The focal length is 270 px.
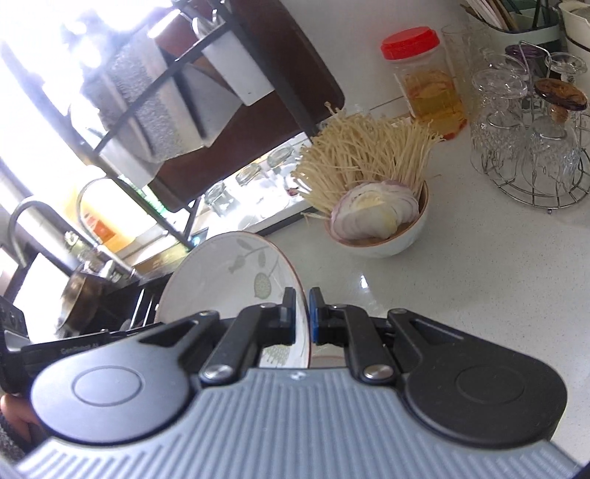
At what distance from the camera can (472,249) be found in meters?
0.250

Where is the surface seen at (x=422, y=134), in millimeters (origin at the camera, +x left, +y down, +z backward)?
(-131, -97, -259)

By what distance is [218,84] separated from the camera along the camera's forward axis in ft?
0.999

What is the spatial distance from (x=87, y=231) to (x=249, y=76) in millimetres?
470

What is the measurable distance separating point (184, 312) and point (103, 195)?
26.33 inches

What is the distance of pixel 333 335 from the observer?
0.093m

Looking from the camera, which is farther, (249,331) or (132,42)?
(132,42)

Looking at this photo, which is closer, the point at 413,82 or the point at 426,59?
the point at 426,59

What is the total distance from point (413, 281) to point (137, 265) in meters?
0.754

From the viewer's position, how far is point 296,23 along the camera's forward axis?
32.1cm

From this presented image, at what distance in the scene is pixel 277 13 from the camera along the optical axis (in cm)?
30.7

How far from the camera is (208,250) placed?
0.213 meters

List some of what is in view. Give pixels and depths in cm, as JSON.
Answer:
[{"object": "red-lidded jar", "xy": [424, 81], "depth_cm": 32.9}]

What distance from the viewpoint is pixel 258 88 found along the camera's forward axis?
0.989 feet

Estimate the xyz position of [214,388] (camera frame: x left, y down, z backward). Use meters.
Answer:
(0.018, 0.035, -0.049)

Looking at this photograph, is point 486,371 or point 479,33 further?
point 479,33

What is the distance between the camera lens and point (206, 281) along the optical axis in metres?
0.219

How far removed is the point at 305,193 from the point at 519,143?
24.5 cm
